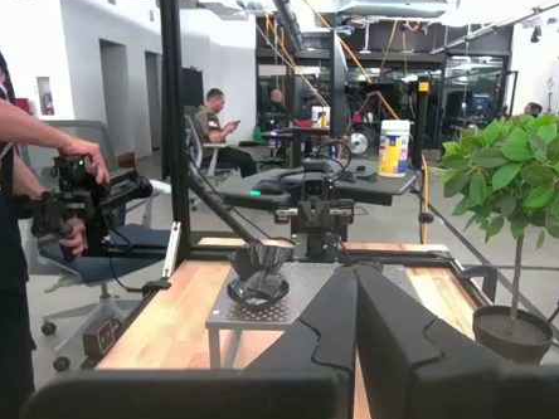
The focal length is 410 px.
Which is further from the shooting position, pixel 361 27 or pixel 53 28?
pixel 361 27

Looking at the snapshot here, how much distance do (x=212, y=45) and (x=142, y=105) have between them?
4.572 feet

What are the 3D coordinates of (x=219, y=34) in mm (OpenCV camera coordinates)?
(-818, -2439, 5812)

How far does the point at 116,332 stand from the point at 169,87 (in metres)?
0.57

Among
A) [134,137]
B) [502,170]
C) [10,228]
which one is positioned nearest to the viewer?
[502,170]

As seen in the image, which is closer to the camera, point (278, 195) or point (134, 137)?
point (278, 195)

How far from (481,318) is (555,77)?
5.74 m

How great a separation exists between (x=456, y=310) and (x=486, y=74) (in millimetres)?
5525

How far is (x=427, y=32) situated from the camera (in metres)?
5.65

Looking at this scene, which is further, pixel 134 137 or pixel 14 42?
pixel 134 137

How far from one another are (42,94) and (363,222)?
4.07 meters

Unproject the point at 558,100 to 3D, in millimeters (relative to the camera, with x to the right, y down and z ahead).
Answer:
(3627, -1427, 4981)

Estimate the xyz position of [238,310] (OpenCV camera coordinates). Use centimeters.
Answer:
(-5.7, 14.4, 58.7)

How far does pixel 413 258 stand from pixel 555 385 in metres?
1.10

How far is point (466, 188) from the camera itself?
21.92 inches

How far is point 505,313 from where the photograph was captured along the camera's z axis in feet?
2.12

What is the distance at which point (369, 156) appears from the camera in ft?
6.00

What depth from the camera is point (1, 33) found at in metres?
4.60

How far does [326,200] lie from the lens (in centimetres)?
98.9

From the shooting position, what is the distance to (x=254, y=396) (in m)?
0.04

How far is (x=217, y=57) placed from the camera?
231.05 inches

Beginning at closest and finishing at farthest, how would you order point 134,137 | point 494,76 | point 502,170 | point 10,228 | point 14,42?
point 502,170 < point 10,228 < point 14,42 < point 494,76 < point 134,137

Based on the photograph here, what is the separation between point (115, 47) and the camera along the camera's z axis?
19.333 feet
